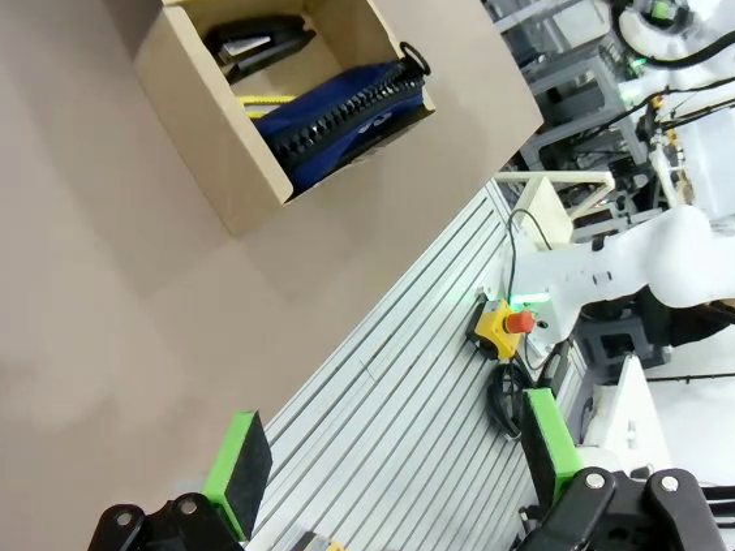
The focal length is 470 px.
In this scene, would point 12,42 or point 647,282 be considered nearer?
point 12,42

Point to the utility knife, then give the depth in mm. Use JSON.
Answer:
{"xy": [266, 100], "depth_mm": 428}

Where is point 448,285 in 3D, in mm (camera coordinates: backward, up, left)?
(-785, -17, -136)

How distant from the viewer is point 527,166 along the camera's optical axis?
8.057 ft

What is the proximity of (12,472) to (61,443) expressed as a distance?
4.5cm

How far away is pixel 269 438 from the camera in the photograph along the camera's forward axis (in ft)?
1.715

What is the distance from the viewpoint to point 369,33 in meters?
0.466

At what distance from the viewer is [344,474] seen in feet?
1.894

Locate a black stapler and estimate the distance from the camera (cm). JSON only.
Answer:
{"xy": [257, 46], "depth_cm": 41.7}

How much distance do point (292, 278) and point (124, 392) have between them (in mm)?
181

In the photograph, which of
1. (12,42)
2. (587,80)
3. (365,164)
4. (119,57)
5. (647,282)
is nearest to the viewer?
(12,42)

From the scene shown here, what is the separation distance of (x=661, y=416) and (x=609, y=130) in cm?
167.1

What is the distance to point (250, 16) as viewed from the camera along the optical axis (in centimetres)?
41.6

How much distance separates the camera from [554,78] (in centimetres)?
207.5

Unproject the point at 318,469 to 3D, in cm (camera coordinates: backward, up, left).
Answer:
(-55.5, -24.2, 6.3)

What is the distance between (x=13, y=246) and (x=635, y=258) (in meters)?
0.816

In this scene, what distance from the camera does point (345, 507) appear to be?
1.864 ft

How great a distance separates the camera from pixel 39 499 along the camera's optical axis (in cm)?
24.4

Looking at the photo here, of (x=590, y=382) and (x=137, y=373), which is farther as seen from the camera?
(x=590, y=382)
